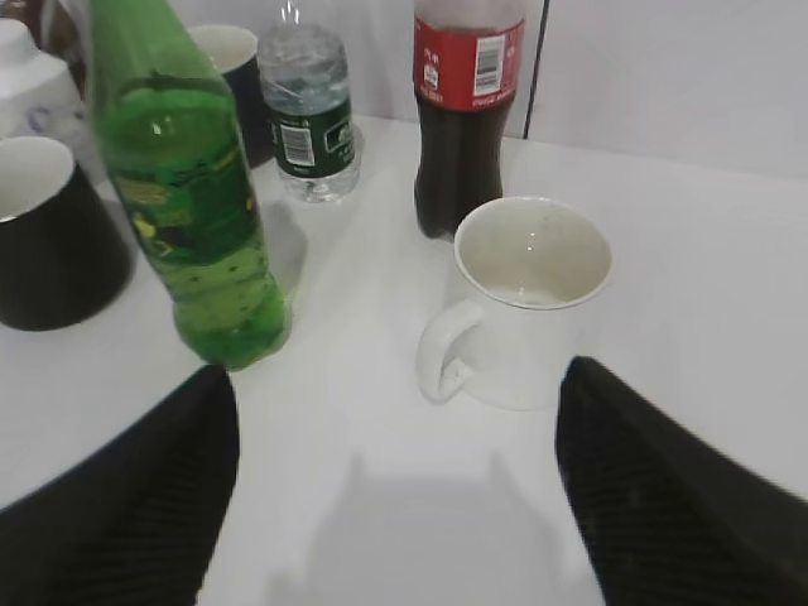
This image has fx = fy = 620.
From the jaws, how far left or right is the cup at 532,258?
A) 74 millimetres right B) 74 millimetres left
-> A
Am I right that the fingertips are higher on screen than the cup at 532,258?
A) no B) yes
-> A
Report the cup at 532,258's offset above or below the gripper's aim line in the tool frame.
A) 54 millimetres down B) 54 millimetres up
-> A
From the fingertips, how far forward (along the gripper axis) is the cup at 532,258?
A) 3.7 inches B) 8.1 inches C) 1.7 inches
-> B
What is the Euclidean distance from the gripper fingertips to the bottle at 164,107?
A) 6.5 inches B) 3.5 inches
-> A
